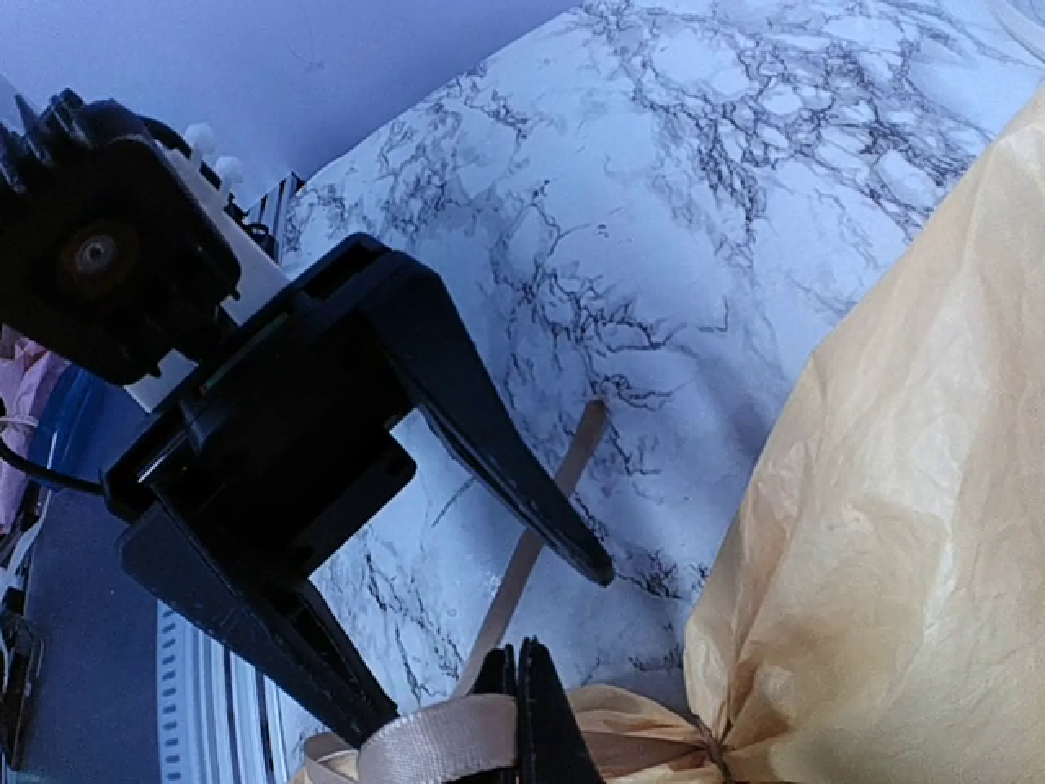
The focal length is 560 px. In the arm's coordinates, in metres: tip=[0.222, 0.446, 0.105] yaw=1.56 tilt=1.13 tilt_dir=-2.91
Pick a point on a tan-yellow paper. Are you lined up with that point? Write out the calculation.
Tan-yellow paper: pixel (866, 636)
Going straight down, the gripper lands at: (626, 690)
Error right in the picture ≈ 0.063 m
Error up in the picture ≈ -0.002 m
Picture right, in the arm's axes = (cos(yaw), sin(yaw)) = (cos(1.56), sin(1.56)) = (0.011, 1.000)
Picture up, in the arm's axes = (-sin(yaw), cos(yaw)) = (-1.000, 0.011)
Move = error right × picture right + error up × picture up = 0.063 × (0.011, 1.000) + (-0.002) × (-1.000, 0.011) = (0.003, 0.063) m
Target = tip + move = (0.222, 0.446) + (0.003, 0.063) = (0.225, 0.509) m
Distance to move = √(0.003² + 0.063²) = 0.063 m
Lined up (within 0.02 m)? 0.063 ≥ 0.02, so no
